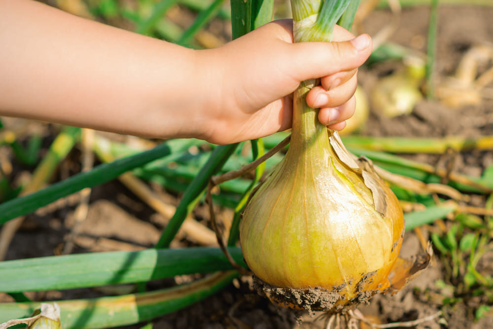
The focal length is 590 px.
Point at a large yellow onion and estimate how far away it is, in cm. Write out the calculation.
Pixel: (323, 219)
Opposite edges: (299, 89), (338, 306)
Size in pixels = √((338 − 299)² + (306 − 89)²) = 220 px
Physical size ≈ 11.5 cm
Depth = focal length × physical size / size in pixels = 590 × 11.5 / 220 = 30.8 cm
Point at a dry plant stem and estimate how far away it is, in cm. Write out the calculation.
Pixel: (233, 176)
Opposite edges: (219, 245), (289, 135)
Size in pixels = √((289 − 219)² + (245 − 135)²) = 130 px
Physical size ≈ 7.9 cm
Depth = focal length × physical size / size in pixels = 590 × 7.9 / 130 = 35.9 cm
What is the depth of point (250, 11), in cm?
32.5
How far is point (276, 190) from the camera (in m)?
0.315
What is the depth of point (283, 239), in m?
0.302
